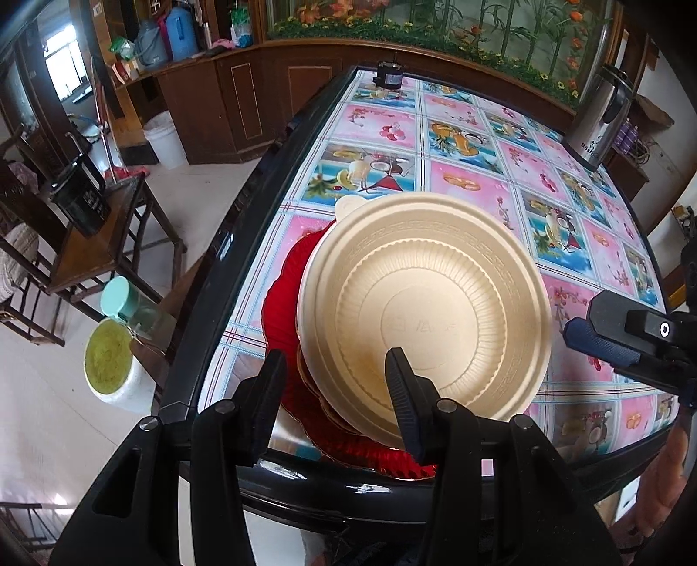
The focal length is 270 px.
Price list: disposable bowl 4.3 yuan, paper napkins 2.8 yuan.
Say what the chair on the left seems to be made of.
wood
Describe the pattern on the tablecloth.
squares with fruit and drink pictures
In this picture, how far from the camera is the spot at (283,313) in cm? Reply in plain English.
The range from the camera to the spot at (283,313) is 17.2 centimetres.
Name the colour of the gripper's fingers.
black
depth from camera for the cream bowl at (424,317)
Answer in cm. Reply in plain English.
The range from the camera to the cream bowl at (424,317) is 15.7 centimetres.
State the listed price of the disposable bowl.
The disposable bowl is listed at 4.3 yuan.
